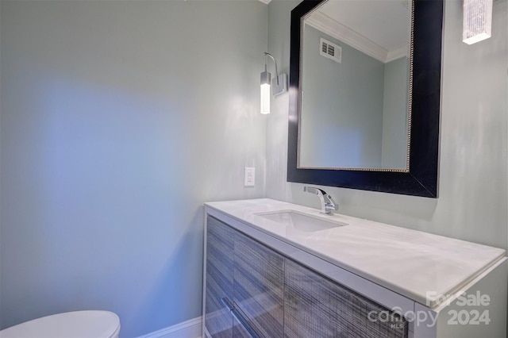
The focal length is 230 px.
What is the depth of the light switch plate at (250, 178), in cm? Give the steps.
Edges: (249, 167), (249, 186)
Physical size ≈ 14.2 cm
Apparent size = 186 - 167 = 19 px
Depth = focal length * physical size / apparent size = 230 * 14.2 / 19 = 171.9 cm
